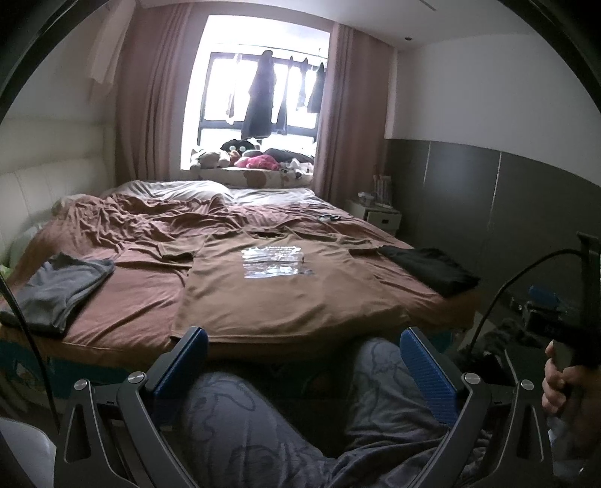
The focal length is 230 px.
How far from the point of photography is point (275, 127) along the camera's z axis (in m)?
2.248

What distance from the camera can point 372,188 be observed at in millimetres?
2223

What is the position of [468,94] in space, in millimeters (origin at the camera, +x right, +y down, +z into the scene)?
(1306, -1305, 1106)

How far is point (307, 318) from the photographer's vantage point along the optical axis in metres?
0.464

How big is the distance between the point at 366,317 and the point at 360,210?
1.611 metres

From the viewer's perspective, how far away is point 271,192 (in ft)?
5.830

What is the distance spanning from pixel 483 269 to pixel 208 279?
5.474 ft

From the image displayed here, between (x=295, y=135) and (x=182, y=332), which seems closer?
(x=182, y=332)

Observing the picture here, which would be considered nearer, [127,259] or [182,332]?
[182,332]

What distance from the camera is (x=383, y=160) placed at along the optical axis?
2.175 meters

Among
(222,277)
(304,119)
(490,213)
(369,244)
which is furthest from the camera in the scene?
(304,119)

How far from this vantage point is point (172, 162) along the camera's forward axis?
1599 mm

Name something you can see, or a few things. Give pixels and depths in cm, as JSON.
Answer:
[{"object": "bed", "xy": [124, 319], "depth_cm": 35.5}]

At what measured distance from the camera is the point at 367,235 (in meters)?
1.054

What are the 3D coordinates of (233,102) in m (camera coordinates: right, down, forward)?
(-0.709, -1.608, 1.886)

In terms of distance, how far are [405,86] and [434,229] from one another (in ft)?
5.055

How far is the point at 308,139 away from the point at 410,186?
1.425 metres

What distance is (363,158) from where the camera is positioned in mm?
2063
